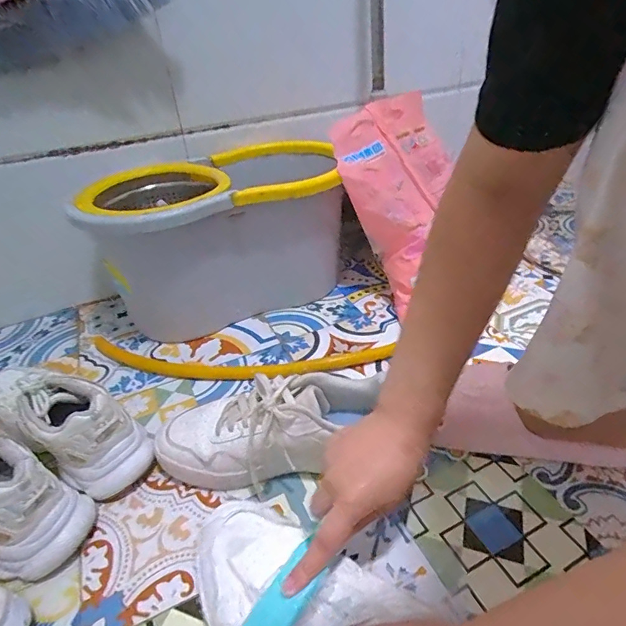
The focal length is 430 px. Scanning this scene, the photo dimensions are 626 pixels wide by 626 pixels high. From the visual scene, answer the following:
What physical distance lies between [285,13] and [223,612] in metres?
1.368

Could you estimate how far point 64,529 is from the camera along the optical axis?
1.385 feet

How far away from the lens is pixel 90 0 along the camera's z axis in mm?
587

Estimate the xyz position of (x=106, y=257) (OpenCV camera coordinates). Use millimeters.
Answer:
(-277, -74, 579)

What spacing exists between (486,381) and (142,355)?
496 millimetres

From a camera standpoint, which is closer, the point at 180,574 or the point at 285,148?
the point at 180,574

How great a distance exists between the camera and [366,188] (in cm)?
65.4

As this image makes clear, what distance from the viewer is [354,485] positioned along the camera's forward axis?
347 mm

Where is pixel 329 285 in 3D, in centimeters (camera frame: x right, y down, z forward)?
(2.8, -4.9, 77.2)

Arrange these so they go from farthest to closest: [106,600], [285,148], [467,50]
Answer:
[467,50]
[285,148]
[106,600]

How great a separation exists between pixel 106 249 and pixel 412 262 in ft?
1.436

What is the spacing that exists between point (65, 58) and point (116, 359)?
1.519 feet

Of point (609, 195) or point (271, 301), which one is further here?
point (271, 301)

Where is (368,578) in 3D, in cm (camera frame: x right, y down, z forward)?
(4.4, 20.8, 34.4)

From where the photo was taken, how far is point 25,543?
404 mm

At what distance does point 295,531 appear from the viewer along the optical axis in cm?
39.1

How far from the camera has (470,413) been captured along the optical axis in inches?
20.17

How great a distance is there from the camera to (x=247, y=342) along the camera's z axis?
0.692 meters

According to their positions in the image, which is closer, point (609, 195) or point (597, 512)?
point (609, 195)

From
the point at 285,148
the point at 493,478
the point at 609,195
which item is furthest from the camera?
the point at 285,148

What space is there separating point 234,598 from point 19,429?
31.1 centimetres

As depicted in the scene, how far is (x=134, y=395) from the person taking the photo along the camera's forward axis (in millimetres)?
617

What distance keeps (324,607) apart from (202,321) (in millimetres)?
440
